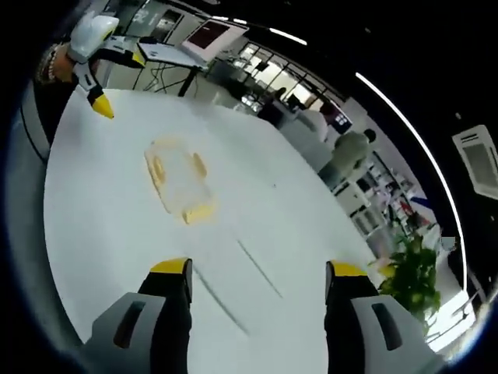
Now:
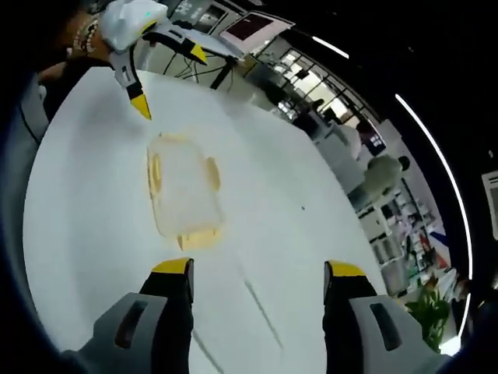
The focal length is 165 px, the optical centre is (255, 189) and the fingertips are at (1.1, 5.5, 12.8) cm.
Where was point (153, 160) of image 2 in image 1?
[154, 160]
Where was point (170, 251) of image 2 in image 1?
[179, 224]
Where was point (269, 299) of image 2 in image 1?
[261, 256]
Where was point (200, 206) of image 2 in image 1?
[194, 191]
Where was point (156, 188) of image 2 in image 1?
[160, 179]
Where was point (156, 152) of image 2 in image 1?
[155, 155]
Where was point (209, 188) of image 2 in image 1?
[198, 177]
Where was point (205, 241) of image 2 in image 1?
[204, 215]
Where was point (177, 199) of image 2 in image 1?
[176, 187]
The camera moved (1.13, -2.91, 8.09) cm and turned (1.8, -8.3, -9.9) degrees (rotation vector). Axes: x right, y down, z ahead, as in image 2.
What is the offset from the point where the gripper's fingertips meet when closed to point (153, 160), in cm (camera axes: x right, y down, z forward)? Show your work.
In image 1: (154, 160)
Lens distortion: large, but it mostly cancels out here
Corrected for the turn = (154, 160) rotated by (-1.8, 8.3, 9.9) degrees = (190, 153)
Parallax in x = 190 − 153 = 37 px
Pixels from centre = 190 − 255 = -65 px
Depth = (focal length × move right − pixels from centre × move ahead) ÷ parallax = (165 × 1.13 − (-65) × 8.09) ÷ 37 = (186.45 − (-525.85)) ÷ 37 = 712.3 ÷ 37 = 19.3 cm
Right of the camera ≈ -13.9 cm
Down from the camera ≈ -4.0 cm
From the fingertips = (right, down, depth) − fingertips = (-13.9, -4.0, 19.3) − (1.1, 5.5, 12.8) = (-15.0, -9.5, 6.5) cm
Between the fingers? no
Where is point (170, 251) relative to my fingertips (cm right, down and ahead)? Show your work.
In image 1: (179, 224)
Lens distortion: too large to triangulate
Depth ≈ 17.4 cm
Right of the camera ≈ -10.4 cm
Down from the camera ≈ 7.6 cm
From the fingertips = (right, down, depth) − fingertips = (-10.4, 7.6, 17.4) − (1.1, 5.5, 12.8) = (-11.5, 2.1, 4.6) cm
Between the fingers? no
